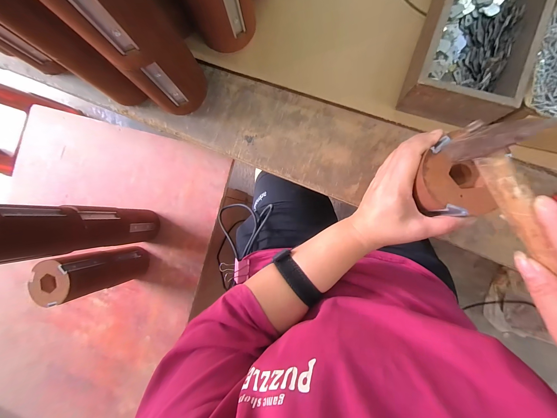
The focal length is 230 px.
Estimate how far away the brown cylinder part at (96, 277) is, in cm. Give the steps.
Edges: (27, 288), (149, 260)
Real size ~ 26.5 cm
Size in pixels = sqrt((149 - 27)**2 + (288 - 260)**2) = 125 px
Depth = focal length * real size / size in pixels = 230 * 26.5 / 125 = 48.8 cm
